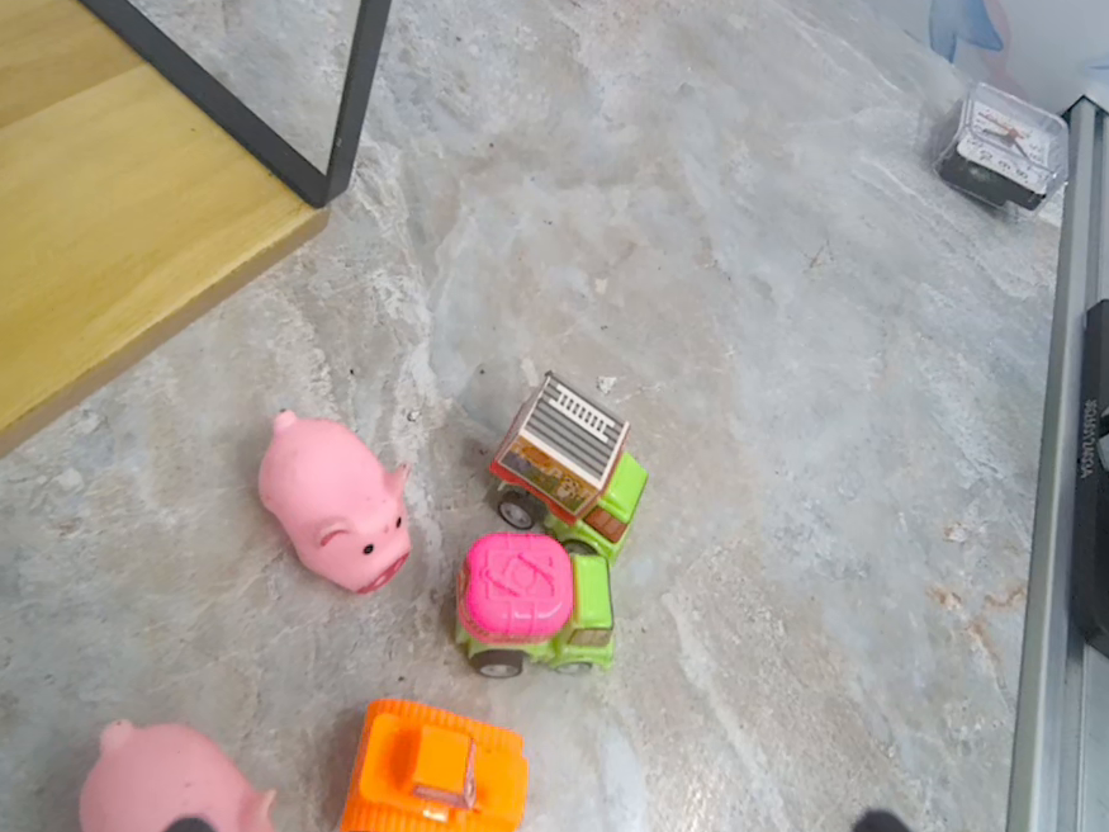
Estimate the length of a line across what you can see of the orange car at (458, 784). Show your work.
True size ≈ 4.2 cm
Endpoints: (354, 763), (526, 798)
Size in pixels = √((526 − 354)² + (798 − 763)²) = 176 px
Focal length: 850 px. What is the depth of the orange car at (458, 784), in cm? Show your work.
Depth = focal length × true size ÷ size in pixels = 850 × 4.2 ÷ 176 = 20.3 cm
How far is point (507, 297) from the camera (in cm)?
31.4
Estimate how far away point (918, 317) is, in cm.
39.8
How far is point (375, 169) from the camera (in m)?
0.321
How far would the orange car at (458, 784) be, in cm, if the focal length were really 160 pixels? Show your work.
Depth = focal length × true size ÷ size in pixels = 160 × 4.2 ÷ 176 = 3.8 cm
